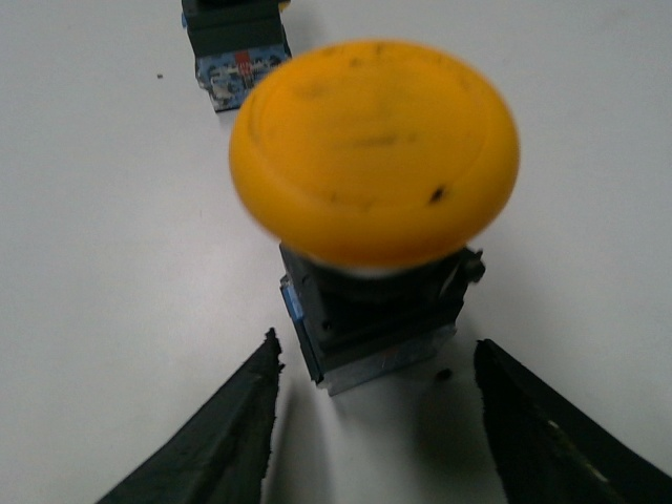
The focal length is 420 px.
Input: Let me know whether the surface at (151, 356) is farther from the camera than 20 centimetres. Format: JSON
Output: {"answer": false}
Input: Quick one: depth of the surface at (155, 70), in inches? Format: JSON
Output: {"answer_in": 7.1}
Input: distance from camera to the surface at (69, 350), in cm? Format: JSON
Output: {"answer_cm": 11.7}
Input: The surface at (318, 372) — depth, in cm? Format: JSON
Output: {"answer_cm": 9.1}
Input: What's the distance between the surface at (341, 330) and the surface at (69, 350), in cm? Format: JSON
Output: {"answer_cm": 8.8}
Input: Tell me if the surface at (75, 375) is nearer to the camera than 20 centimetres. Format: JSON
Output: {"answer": true}
